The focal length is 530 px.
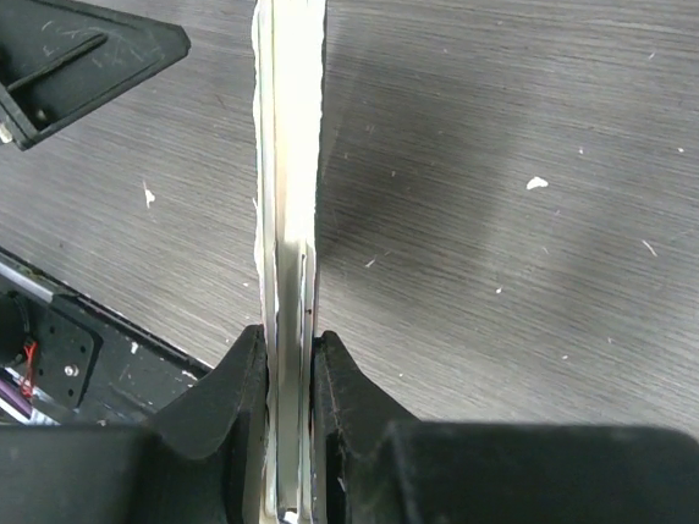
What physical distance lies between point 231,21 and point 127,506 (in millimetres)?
402

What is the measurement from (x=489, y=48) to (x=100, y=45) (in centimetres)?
21.2

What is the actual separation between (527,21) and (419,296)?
167 mm

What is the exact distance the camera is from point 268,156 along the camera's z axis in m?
0.107

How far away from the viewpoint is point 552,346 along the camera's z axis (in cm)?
30.0

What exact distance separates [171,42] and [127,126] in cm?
20.5

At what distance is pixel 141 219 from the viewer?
0.408m

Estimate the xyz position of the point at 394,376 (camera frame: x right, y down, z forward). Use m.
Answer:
(0.027, 0.072, 0.331)

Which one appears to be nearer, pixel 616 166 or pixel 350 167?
pixel 616 166

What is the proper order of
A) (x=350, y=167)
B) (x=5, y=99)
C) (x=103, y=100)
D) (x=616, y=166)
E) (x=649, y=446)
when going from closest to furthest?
(x=649, y=446) < (x=5, y=99) < (x=103, y=100) < (x=616, y=166) < (x=350, y=167)

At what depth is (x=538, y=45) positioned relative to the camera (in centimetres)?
30.7

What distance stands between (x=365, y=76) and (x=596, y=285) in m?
0.185

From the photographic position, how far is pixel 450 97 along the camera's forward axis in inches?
12.74

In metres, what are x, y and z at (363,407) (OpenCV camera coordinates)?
(0.002, 0.024, 0.088)

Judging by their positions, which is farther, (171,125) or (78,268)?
(78,268)

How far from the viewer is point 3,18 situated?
0.207m

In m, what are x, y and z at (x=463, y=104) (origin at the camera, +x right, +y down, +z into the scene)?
(0.066, -0.093, 0.321)

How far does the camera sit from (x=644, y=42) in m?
0.289

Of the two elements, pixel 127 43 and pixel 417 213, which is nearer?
pixel 127 43

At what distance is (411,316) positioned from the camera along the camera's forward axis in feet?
1.077

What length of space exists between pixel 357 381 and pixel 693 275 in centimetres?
24.5

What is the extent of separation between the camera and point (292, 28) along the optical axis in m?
0.099

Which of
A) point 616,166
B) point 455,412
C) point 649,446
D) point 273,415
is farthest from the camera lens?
point 455,412
